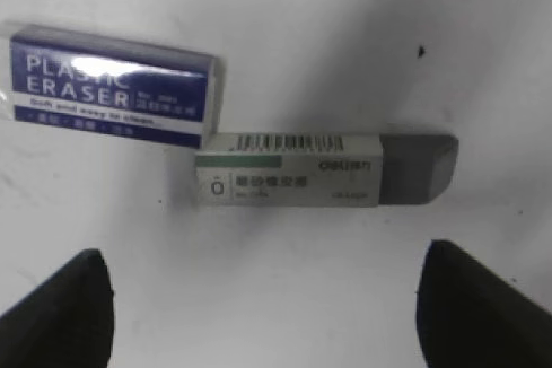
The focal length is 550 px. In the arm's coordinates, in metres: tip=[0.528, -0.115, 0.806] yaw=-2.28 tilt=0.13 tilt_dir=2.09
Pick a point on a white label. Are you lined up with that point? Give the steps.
White label: pixel (326, 173)
Where the gripper would land: (269, 213)
Error right in the image ≈ 0.014 m
Error up in the image ≈ 0.012 m
Image right, in the arm's axes = (cos(yaw), sin(yaw)) = (cos(-2.28), sin(-2.28)) = (-0.651, -0.759)
Image up, in the arm's axes = (-sin(yaw), cos(yaw)) = (0.759, -0.651)
Move = error right × image right + error up × image up = 0.014 × (-0.651, -0.759) + 0.012 × (0.759, -0.651) = (0.000, -0.018) m
Target = tip + move = (0.528, -0.115) + (0.000, -0.018) = (0.528, -0.133) m
Length of the move = √(0.000² + (-0.018)²) = 0.018 m
Lined up (within 0.02 m)? 0.018 < 0.02, so yes
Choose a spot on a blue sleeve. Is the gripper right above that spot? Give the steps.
Blue sleeve: pixel (106, 85)
Where the gripper would land: (269, 213)
Error right in the image ≈ -0.037 m
Error up in the image ≈ 0.035 m
Image right, in the arm's axes = (cos(yaw), sin(yaw)) = (cos(-2.28), sin(-2.28)) = (-0.651, -0.759)
Image up, in the arm's axes = (-sin(yaw), cos(yaw)) = (0.759, -0.651)
Move = error right × image right + error up × image up = -0.037 × (-0.651, -0.759) + 0.035 × (0.759, -0.651) = (0.051, 0.005) m
Target = tip + move = (0.528, -0.115) + (0.051, 0.005) = (0.579, -0.110) m
Length of the move = √(0.051² + 0.005²) = 0.051 m
Lined up (within 0.02 m)? 0.051 ≥ 0.02, so no
